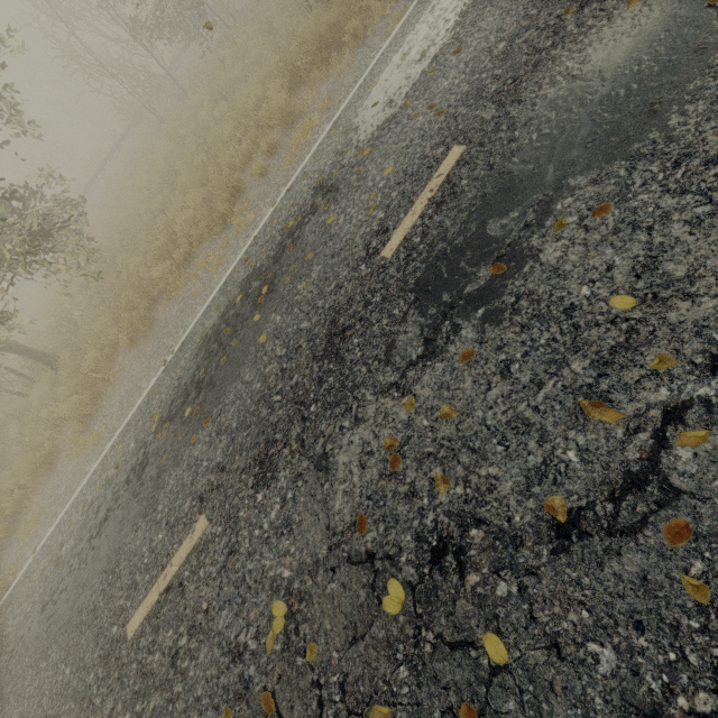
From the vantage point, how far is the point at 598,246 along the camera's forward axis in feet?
8.73

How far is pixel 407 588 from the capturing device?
2467 millimetres

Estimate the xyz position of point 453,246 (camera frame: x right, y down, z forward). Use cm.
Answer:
(91, -109, 346)

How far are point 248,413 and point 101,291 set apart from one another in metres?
10.1

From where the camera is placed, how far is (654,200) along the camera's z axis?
8.41ft

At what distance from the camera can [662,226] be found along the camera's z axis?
247 cm

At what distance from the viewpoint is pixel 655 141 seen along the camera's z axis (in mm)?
2729

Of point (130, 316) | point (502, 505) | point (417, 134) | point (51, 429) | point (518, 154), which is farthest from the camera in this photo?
point (51, 429)

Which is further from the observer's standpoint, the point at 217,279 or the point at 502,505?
the point at 217,279

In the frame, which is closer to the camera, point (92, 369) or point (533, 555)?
point (533, 555)

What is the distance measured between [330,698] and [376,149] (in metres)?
5.92

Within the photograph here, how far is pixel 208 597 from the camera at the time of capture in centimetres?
345

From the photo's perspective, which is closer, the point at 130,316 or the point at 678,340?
the point at 678,340

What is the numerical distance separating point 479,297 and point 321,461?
2.03 meters

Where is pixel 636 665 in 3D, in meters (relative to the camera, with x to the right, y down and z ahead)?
(1.36, 1.50, 1.76)

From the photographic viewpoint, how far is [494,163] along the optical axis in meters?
3.59

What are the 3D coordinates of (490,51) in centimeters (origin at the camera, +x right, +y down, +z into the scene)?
(162, -379, 441)

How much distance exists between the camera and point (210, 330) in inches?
234

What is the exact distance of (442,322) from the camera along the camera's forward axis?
3.17 meters

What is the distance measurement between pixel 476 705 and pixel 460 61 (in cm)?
651

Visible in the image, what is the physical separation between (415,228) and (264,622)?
13.0 feet

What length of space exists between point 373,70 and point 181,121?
13933 millimetres

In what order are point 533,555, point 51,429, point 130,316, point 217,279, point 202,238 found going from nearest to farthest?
1. point 533,555
2. point 217,279
3. point 130,316
4. point 202,238
5. point 51,429
